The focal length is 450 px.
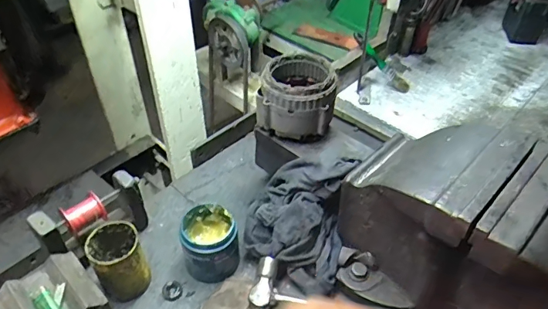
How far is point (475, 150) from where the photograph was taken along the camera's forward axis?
2.029 feet

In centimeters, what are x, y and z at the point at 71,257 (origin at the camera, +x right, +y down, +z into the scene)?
(-30.7, 15.6, 67.7)

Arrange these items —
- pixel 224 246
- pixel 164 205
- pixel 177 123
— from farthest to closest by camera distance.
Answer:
pixel 177 123 > pixel 164 205 > pixel 224 246

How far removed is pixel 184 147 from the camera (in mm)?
1032

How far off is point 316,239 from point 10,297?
1.476 feet

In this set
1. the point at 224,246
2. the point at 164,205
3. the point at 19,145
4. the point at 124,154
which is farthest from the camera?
the point at 19,145

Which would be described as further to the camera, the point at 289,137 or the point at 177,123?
the point at 177,123

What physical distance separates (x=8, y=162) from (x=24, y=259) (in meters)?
1.28

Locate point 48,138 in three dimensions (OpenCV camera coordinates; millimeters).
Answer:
(-1062, -74, 2105)

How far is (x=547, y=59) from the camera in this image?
1.45 m

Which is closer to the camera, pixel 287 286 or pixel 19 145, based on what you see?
pixel 287 286

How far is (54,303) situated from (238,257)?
0.28 m

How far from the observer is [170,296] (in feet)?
2.39

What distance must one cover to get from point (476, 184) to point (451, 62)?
2.751 ft

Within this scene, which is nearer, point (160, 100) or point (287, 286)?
point (287, 286)

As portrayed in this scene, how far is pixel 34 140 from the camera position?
2.08m

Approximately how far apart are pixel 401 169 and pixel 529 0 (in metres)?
1.38

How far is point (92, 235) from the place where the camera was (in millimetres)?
676

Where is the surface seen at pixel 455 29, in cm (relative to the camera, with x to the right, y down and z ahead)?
(61.4, -42.1, 151.0)

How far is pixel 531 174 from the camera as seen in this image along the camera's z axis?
0.57 metres

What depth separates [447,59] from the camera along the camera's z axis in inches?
51.29

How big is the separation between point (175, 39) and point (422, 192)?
1.802 feet

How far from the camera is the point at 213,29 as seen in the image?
110.0 centimetres
